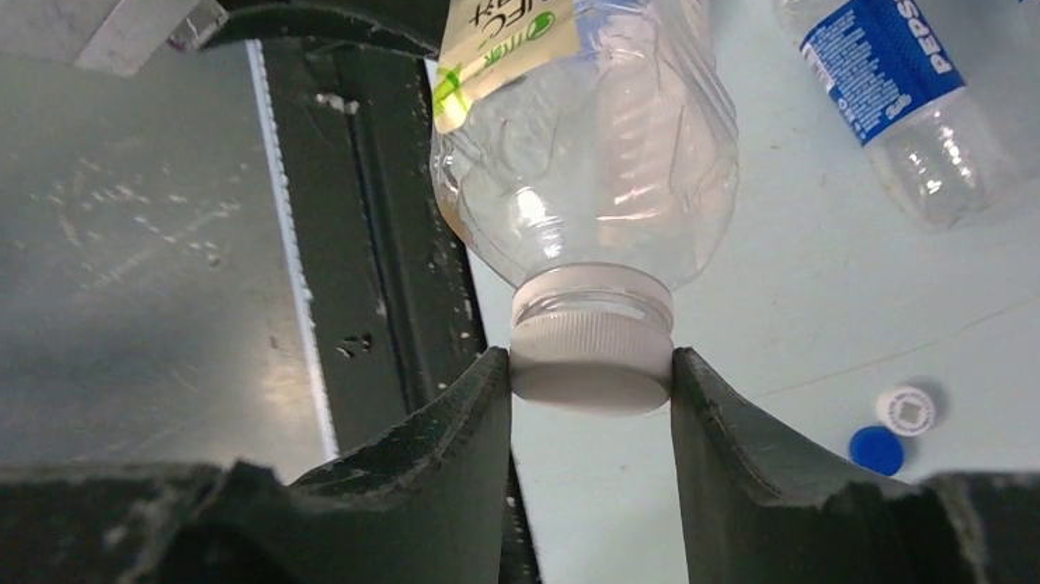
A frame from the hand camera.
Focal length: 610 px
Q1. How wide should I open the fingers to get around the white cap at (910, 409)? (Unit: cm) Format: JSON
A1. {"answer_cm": 3.3}

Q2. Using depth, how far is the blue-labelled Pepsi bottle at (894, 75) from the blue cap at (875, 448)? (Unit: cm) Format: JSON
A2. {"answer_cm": 21.9}

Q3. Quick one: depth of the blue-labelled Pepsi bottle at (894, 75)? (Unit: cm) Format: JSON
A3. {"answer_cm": 33.3}

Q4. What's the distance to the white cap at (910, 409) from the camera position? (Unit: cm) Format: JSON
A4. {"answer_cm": 36.2}

